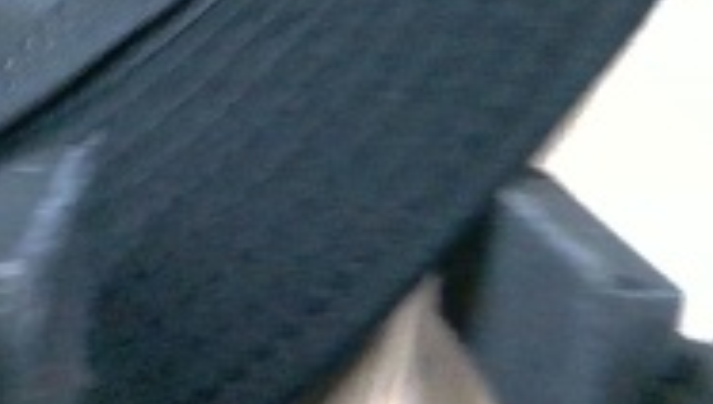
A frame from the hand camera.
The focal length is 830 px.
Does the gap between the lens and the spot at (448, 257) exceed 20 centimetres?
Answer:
no
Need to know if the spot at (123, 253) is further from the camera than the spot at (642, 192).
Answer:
no
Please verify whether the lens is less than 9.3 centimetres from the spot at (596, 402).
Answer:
yes
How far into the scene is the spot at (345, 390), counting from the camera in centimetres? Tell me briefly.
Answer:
Depth: 12.1 centimetres.
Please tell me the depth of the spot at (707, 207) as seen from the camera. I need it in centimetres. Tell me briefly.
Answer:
It's 12.1 centimetres away.
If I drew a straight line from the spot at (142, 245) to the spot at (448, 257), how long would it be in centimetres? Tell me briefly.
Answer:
It's about 3.5 centimetres.
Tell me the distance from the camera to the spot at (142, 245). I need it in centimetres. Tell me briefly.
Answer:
Looks like 9.7 centimetres.
